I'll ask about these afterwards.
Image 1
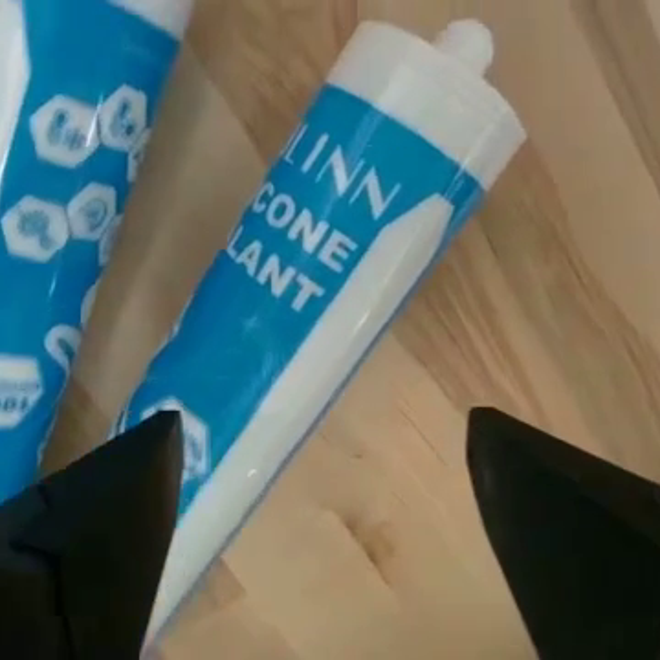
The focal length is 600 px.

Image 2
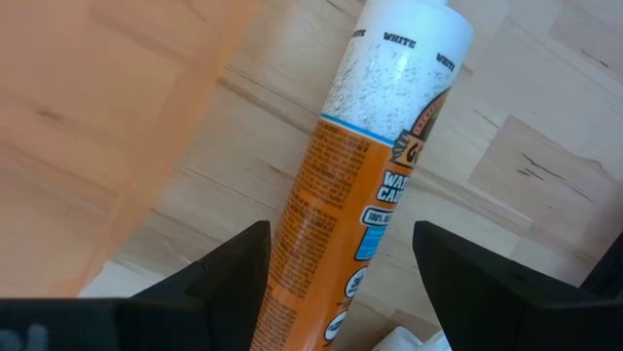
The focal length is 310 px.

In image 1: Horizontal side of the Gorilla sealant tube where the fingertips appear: right
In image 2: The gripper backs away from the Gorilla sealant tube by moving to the left.
